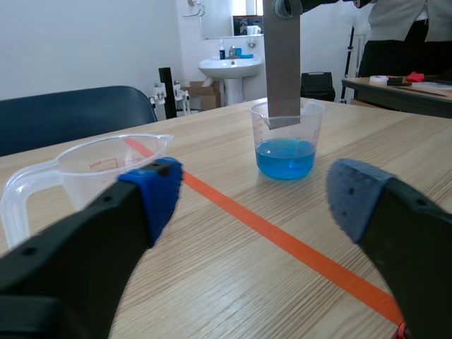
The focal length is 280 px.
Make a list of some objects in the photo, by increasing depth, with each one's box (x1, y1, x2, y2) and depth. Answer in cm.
- orange tape strip: [126, 139, 403, 325]; 18.9 cm
- clear plastic measuring cup: [0, 133, 173, 248]; 25.5 cm
- clear plastic measuring cup: [251, 100, 325, 179]; 33.8 cm
- dark blue chair: [0, 86, 157, 156]; 63.5 cm
- red cloth: [406, 72, 424, 83]; 95.7 cm
- white tape roll: [369, 76, 388, 84]; 97.8 cm
- black case: [300, 72, 335, 102]; 239.8 cm
- white pedestal sink: [198, 56, 263, 105]; 241.1 cm
- cardboard box: [182, 81, 221, 111]; 255.1 cm
- wall mirror: [201, 0, 263, 39]; 262.2 cm

